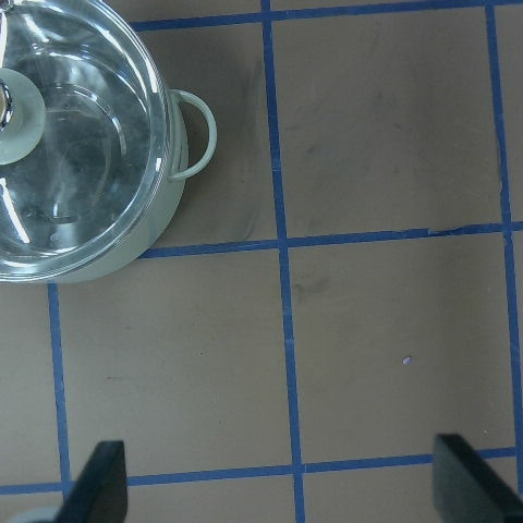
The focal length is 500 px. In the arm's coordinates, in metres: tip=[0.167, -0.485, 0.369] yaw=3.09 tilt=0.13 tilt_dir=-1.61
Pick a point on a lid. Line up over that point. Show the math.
Lid: pixel (19, 151)
Going straight down, the gripper lands at: (252, 331)
Offset right in the picture ≈ -0.165 m
Offset up in the picture ≈ 0.147 m
Picture right, in the arm's axes = (cos(yaw), sin(yaw)) = (cos(3.09), sin(3.09)) = (-0.999, 0.052)
Picture up, in the arm's axes = (-sin(yaw), cos(yaw)) = (-0.052, -0.999)
Move = offset right × picture right + offset up × picture up = -0.165 × (-0.999, 0.052) + 0.147 × (-0.052, -0.999) = (0.157, -0.155) m
Target = tip + move = (0.167, -0.485) + (0.157, -0.155) = (0.324, -0.640) m
Length of the move = √(0.157² + (-0.155)²) = 0.221 m
Already lined up (within 0.02 m)? 0.221 ≥ 0.02, so no
